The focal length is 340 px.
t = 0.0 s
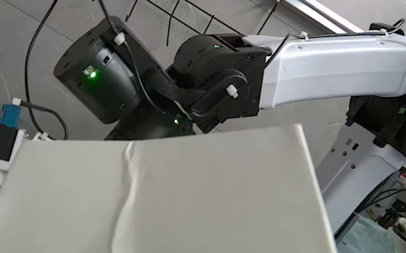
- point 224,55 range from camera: 0.27 m
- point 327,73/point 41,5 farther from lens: point 41,5
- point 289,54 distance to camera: 0.31 m
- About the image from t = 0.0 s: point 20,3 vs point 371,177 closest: point 371,177
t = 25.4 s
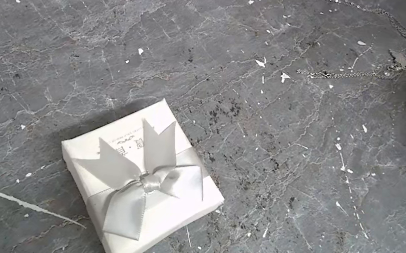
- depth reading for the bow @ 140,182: 0.19 m
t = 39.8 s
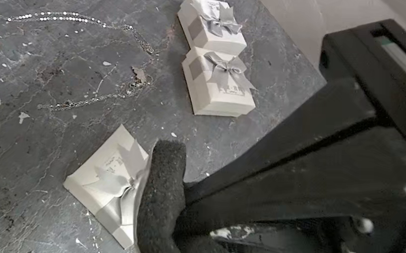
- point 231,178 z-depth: 0.12 m
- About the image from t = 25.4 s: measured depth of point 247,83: 0.30 m
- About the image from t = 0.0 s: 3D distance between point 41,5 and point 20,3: 0.05 m
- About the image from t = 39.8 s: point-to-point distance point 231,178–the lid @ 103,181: 0.18 m
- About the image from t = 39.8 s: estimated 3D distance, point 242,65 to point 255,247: 0.33 m
